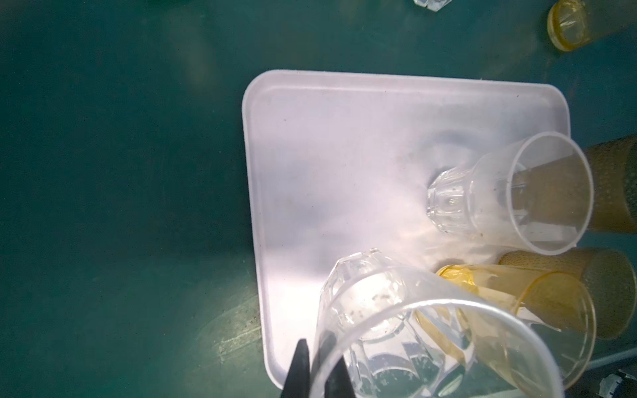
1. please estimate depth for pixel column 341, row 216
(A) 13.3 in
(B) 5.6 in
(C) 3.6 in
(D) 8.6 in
D
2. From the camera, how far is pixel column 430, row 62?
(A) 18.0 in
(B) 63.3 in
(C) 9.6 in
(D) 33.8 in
C
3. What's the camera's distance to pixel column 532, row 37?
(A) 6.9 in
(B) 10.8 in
B
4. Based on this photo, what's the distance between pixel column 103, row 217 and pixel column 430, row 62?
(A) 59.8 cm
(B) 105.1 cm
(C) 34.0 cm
C
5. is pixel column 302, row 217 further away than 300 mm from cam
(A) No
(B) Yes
A
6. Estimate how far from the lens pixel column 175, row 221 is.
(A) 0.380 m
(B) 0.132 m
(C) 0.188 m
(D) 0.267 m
C
